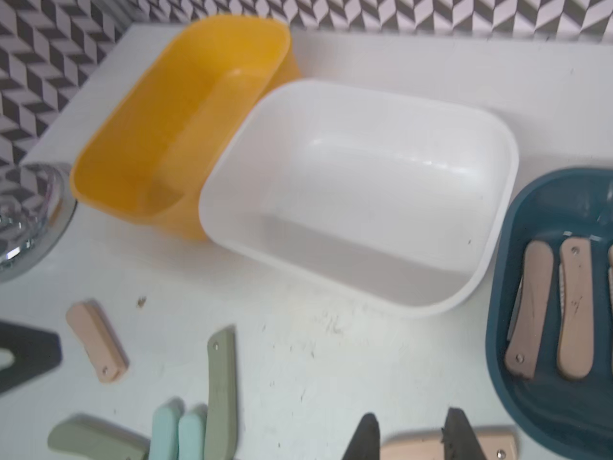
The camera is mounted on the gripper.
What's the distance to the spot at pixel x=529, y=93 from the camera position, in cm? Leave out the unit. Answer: 29.9
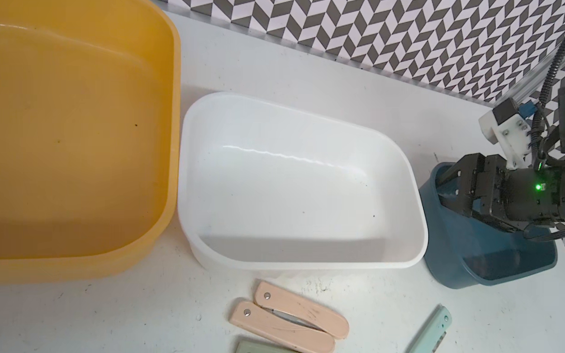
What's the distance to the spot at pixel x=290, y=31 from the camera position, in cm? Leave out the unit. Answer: 51.4
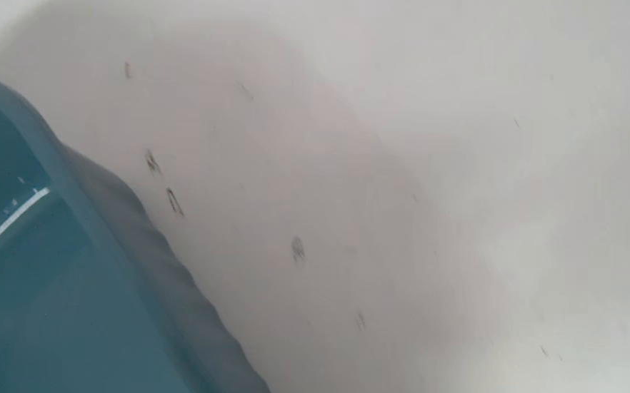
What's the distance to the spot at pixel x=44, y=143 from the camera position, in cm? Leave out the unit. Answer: 11.3
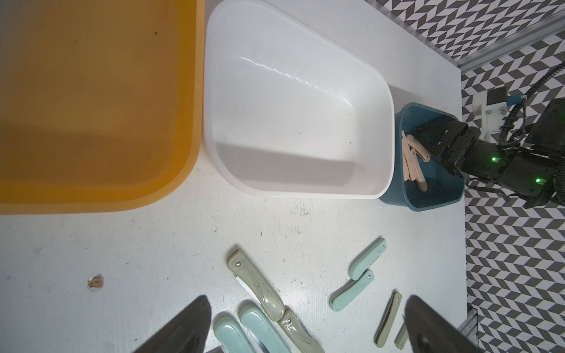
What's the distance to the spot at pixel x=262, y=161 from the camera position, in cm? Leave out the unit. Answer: 24.7
